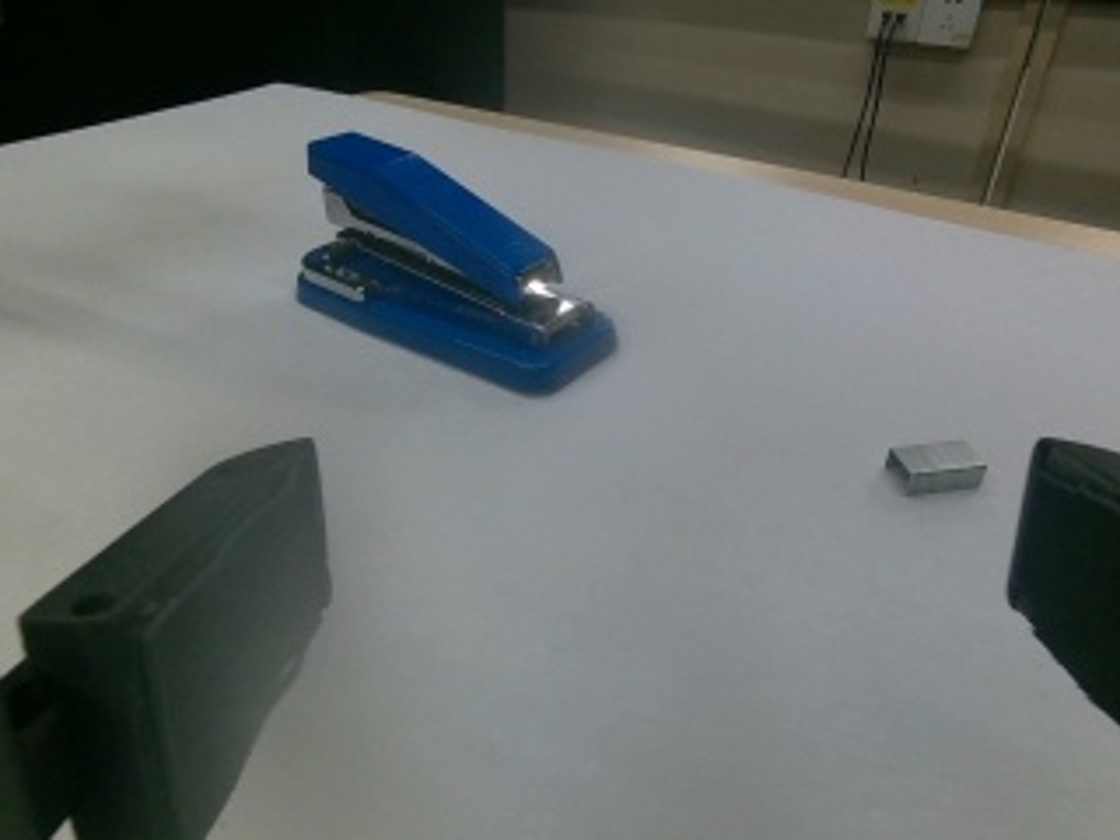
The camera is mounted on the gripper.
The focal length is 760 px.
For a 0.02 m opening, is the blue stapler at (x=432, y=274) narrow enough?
no
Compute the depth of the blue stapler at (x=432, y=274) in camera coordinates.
roughly 27.8 cm
